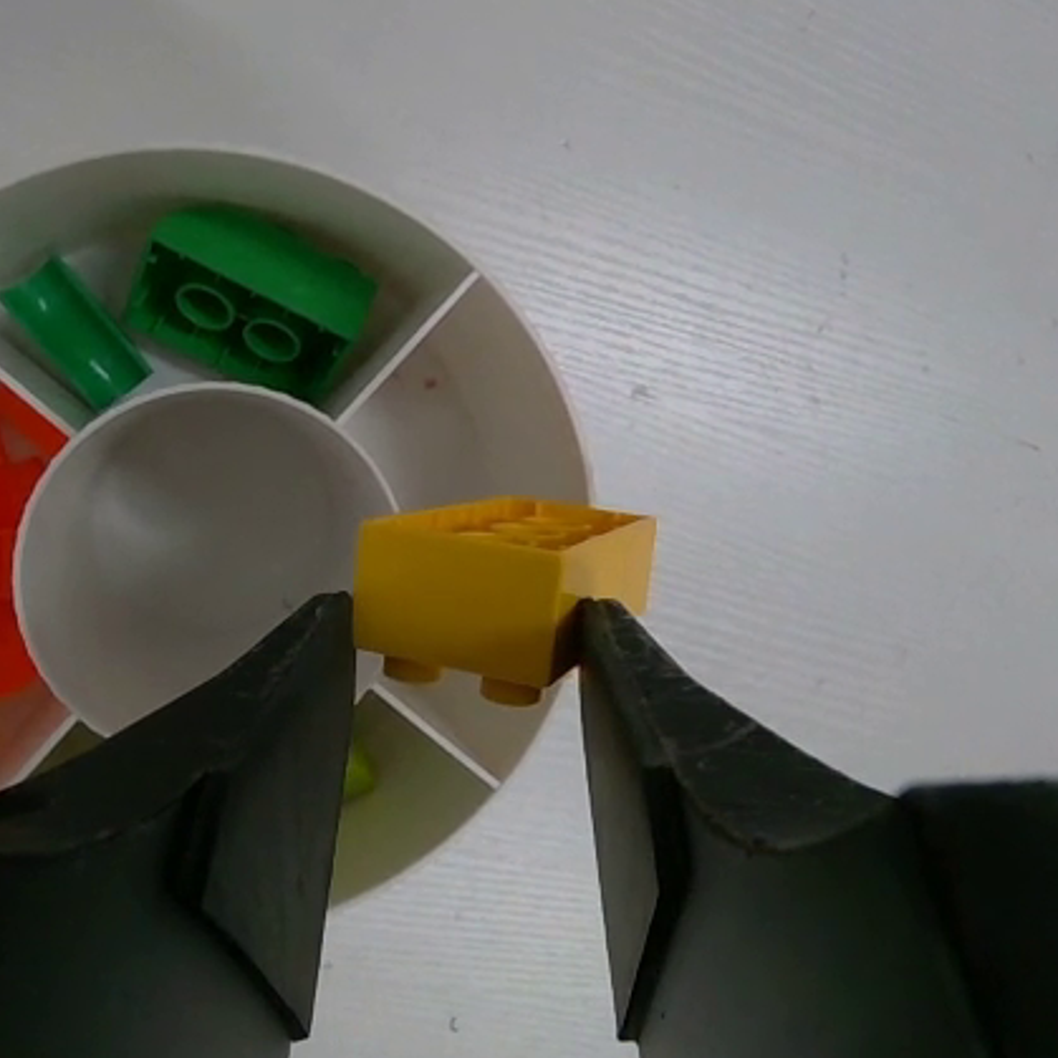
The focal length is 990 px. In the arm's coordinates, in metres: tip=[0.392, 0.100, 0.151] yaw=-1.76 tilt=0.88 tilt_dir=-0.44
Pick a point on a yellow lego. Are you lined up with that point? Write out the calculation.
Yellow lego: at (470, 584)
Where the gripper would land if lowered straight down: (463, 616)
Error right in the image ≈ -0.002 m
Error up in the image ≈ 0.007 m
Image right, in the arm's axes = (cos(yaw), sin(yaw)) = (cos(-1.76), sin(-1.76)) = (-0.188, -0.982)
Image up, in the arm's axes = (-sin(yaw), cos(yaw)) = (0.982, -0.188)
Move = error right × image right + error up × image up = -0.002 × (-0.188, -0.982) + 0.007 × (0.982, -0.188) = (0.007, 0.001) m
New position = tip + move = (0.392, 0.100) + (0.007, 0.001) = (0.399, 0.101) m
Distance to move = √(0.007² + 0.001²) = 0.007 m
Lined up (within 0.02 m)? 0.007 < 0.02, so yes
